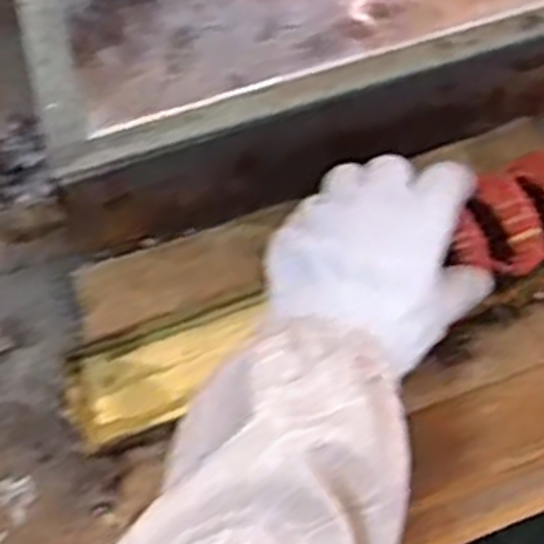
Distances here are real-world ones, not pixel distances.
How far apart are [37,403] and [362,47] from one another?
25.2 centimetres

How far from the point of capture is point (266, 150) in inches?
21.21

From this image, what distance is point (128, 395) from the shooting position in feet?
1.771

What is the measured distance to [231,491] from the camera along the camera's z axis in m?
0.353

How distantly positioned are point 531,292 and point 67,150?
0.828 ft

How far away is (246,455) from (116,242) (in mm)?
250

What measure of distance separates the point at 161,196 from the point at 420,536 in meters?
0.220

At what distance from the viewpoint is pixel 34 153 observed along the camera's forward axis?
55.3 cm

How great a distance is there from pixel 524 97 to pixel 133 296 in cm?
24.4

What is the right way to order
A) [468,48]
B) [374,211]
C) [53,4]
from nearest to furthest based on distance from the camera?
[374,211], [468,48], [53,4]

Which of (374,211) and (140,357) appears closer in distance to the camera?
(374,211)

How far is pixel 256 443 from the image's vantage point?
0.350 meters

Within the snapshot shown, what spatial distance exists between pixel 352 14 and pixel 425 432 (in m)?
0.223

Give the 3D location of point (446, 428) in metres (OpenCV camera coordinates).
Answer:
(0.087, 0.077, 0.507)

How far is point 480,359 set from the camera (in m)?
0.525

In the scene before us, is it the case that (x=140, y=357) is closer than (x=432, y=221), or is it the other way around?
(x=432, y=221)

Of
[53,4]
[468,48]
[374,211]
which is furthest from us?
[53,4]

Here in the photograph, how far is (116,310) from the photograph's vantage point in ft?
1.854

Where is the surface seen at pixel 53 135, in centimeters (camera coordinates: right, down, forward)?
(-11.3, -7.2, 53.8)

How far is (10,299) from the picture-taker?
1.917 ft

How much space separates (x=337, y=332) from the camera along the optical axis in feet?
1.306

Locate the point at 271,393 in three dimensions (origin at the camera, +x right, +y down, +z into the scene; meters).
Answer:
(0.000, 0.042, 0.365)
